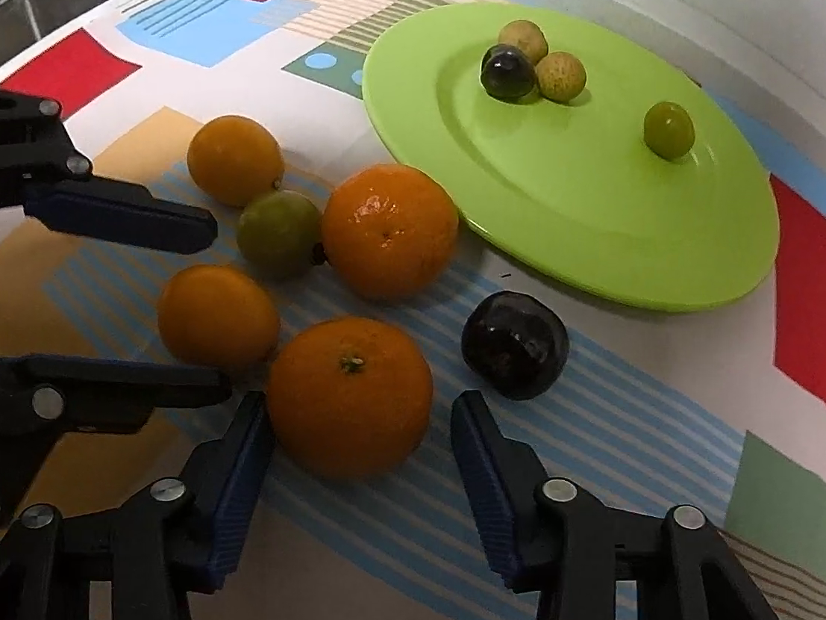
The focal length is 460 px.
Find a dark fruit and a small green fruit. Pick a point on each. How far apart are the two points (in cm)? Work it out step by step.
Dark fruit: pixel (515, 343), depth ≈ 11.7 cm
Small green fruit: pixel (279, 231), depth ≈ 13.7 cm
Gap in the image plane ≈ 7.3 cm
Depth gap = 13.7 − 11.7 = 2.0 cm
Distance = √(gap in the image plane² + depth gap²) = √(7.3² + 2.0²) = 7.6 cm
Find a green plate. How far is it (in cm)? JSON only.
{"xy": [557, 184], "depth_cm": 17.7}
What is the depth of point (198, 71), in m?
0.225
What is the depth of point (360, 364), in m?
0.101
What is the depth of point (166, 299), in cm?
12.0
